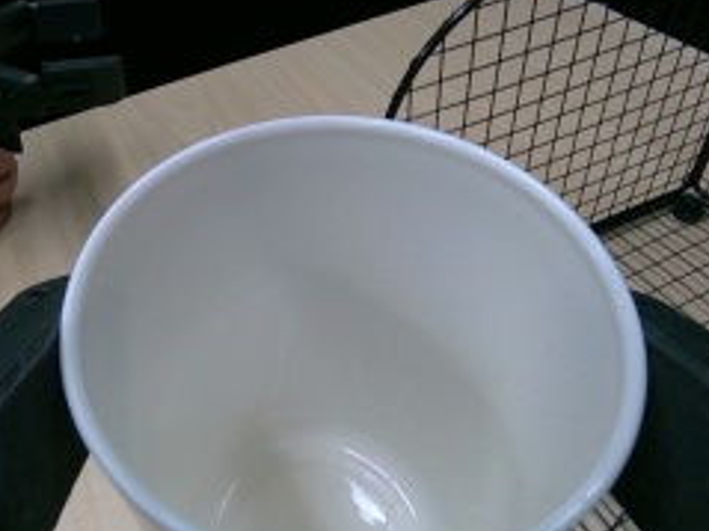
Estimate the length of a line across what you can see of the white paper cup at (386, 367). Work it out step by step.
True size: about 6.5 cm
Edge pixels: (60, 367), (645, 367)
Size in the image = 645 - 60 = 585 px
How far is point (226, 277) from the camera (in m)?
0.10
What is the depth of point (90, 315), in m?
0.08
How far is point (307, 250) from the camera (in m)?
0.10
